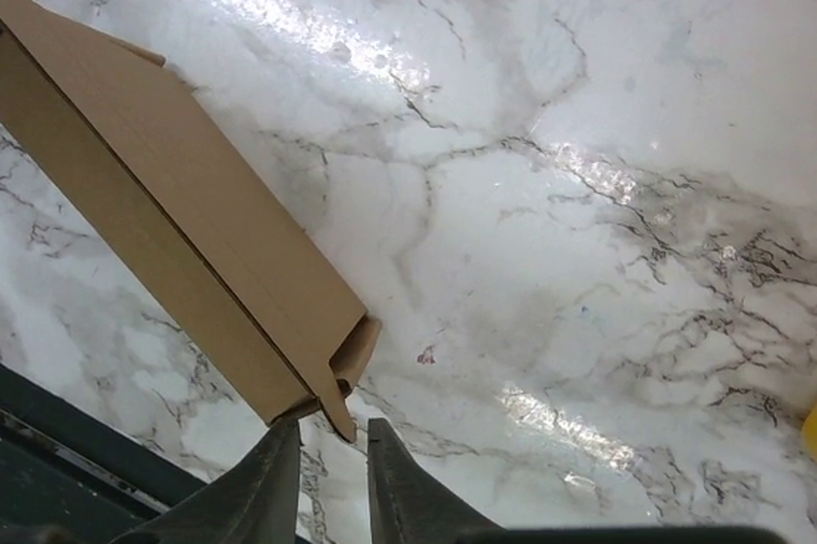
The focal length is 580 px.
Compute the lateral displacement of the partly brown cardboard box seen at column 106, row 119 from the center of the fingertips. left 5.8 centimeters
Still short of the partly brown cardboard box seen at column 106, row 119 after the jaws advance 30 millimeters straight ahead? yes
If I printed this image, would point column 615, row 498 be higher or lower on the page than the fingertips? lower
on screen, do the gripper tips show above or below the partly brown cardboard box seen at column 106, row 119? below
